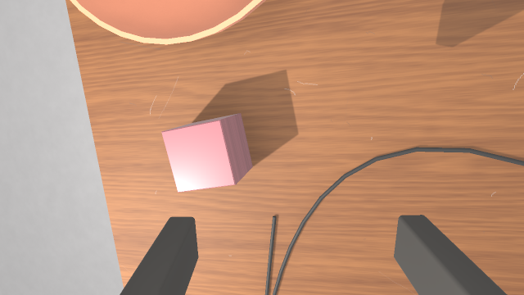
**Would the gripper still be short of the cube located at 208,153 after advancing 0.1 meters in the direction it points? (Y/N)**
N

**Estimate how far pixel 475,55 sits to the left or right of the gripper tips. Measure in m. Tell me briefly.**
Approximately 0.120 meters to the right.

**Distance and direction, both horizontal and vertical, from the gripper's aim to the cube located at 208,153 in m? Answer in a sentence.**
Shift it 0.051 meters to the left and 0.010 meters up.

